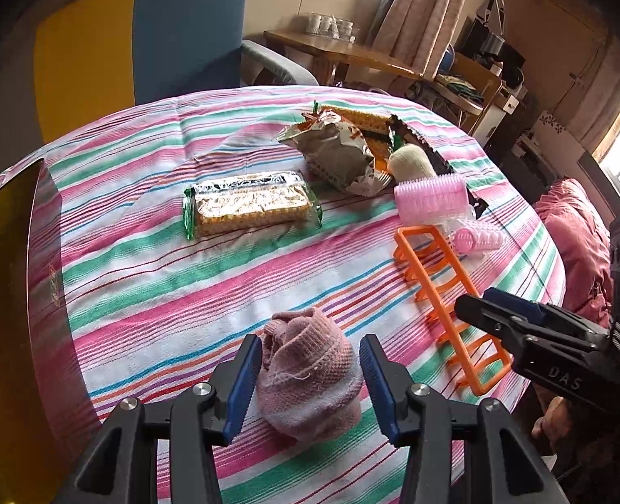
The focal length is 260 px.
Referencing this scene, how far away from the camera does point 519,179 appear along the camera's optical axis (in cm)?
166.0

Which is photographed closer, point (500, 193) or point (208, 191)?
point (208, 191)

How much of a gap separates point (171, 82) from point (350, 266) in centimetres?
86.7

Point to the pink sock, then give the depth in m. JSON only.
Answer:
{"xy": [312, 372], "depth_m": 0.102}

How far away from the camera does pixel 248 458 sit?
3.88 inches

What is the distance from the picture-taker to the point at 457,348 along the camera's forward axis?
0.142 meters

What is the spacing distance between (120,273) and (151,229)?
1.72 inches

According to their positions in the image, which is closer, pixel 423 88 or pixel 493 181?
pixel 493 181

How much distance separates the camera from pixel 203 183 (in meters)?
0.187

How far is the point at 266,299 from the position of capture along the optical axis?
15.9 centimetres

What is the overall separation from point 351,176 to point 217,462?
0.784 feet

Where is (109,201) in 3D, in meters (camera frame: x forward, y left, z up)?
(0.178, 0.182, 0.050)

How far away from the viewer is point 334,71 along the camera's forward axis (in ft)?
2.591

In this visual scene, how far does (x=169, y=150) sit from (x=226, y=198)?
12.1 centimetres

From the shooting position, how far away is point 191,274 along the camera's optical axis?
0.158 meters

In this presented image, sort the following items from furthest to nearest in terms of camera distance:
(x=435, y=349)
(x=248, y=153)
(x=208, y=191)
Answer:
1. (x=248, y=153)
2. (x=208, y=191)
3. (x=435, y=349)

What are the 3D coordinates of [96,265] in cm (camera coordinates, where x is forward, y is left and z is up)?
(14.2, 16.0, -0.6)

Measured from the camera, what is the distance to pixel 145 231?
0.561ft
